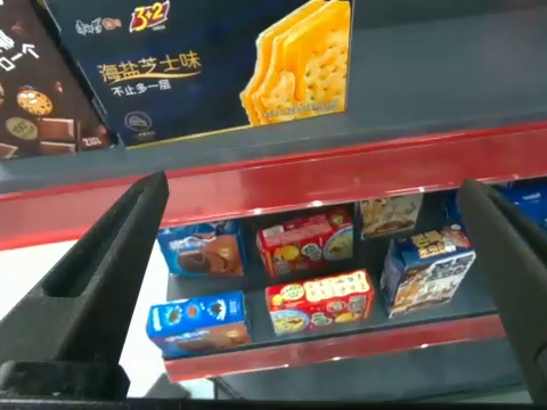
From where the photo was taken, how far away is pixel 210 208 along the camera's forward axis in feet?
0.83

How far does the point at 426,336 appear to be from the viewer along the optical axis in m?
0.57

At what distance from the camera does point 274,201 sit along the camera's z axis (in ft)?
0.83

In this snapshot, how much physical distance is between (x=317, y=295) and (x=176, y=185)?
328mm

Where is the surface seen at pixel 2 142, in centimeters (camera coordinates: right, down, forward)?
(-18.0, -4.1, 25.0)

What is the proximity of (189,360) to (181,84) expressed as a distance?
45.7 centimetres

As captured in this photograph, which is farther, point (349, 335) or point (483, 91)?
point (349, 335)

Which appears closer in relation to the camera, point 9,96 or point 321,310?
point 9,96

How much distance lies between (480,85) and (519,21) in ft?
0.37

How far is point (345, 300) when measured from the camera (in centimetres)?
51.9

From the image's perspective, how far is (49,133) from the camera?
0.25 meters

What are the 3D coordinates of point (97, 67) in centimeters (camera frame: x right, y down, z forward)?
(-9.9, -7.7, 21.1)

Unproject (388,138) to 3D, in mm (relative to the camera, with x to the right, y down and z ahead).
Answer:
(76, -44, 244)

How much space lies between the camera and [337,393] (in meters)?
0.93

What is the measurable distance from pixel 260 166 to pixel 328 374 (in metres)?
0.84

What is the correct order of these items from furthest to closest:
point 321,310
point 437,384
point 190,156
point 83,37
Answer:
point 437,384 > point 321,310 > point 190,156 > point 83,37

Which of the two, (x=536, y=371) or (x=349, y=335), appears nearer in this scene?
(x=536, y=371)

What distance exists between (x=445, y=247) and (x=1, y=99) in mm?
463

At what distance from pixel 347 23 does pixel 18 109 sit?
20.5 cm

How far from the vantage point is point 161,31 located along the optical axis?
7.89 inches

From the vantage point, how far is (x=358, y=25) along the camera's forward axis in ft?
1.09

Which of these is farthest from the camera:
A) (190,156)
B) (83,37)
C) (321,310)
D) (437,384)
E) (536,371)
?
(437,384)

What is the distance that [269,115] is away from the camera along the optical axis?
0.25 m
